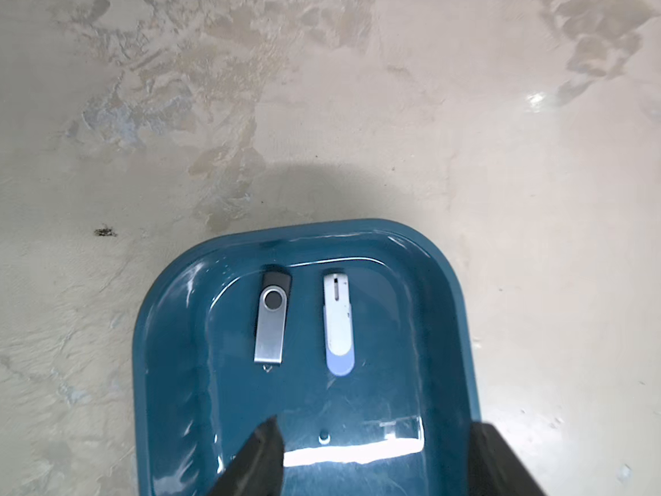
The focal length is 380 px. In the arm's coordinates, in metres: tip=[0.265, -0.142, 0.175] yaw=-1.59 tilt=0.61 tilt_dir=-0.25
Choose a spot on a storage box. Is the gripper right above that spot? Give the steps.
Storage box: pixel (156, 367)
Where the gripper would land: (345, 342)
Offset right in the picture ≈ -0.094 m
Offset up in the picture ≈ -0.002 m
Picture right, in the arm's axes = (cos(yaw), sin(yaw)) = (cos(-1.59), sin(-1.59)) = (-0.019, -1.000)
Picture up, in the arm's axes = (-sin(yaw), cos(yaw)) = (1.000, -0.019)
Move = offset right * picture right + offset up * picture up = -0.094 * (-0.019, -1.000) + (-0.002) * (1.000, -0.019) = (0.000, 0.094) m
Target = tip + move = (0.265, -0.142) + (0.000, 0.094) = (0.265, -0.048) m
Length of the move = sqrt(0.000^2 + 0.094^2) = 0.094 m
Lined up (within 0.02 m)? 0.094 >= 0.02, so no
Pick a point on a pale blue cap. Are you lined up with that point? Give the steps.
Pale blue cap: pixel (340, 364)
Where the gripper would land: (345, 342)
Offset right in the picture ≈ -0.003 m
Offset up in the picture ≈ -0.013 m
Picture right, in the arm's axes = (cos(yaw), sin(yaw)) = (cos(-1.59), sin(-1.59)) = (-0.019, -1.000)
Picture up, in the arm's axes = (-sin(yaw), cos(yaw)) = (1.000, -0.019)
Move = offset right * picture right + offset up * picture up = -0.003 * (-0.019, -1.000) + (-0.013) * (1.000, -0.019) = (-0.013, 0.003) m
Target = tip + move = (0.265, -0.142) + (-0.013, 0.003) = (0.252, -0.139) m
Length of the move = sqrt((-0.013)^2 + 0.003^2) = 0.013 m
Lined up (within 0.02 m)? 0.013 < 0.02, so yes
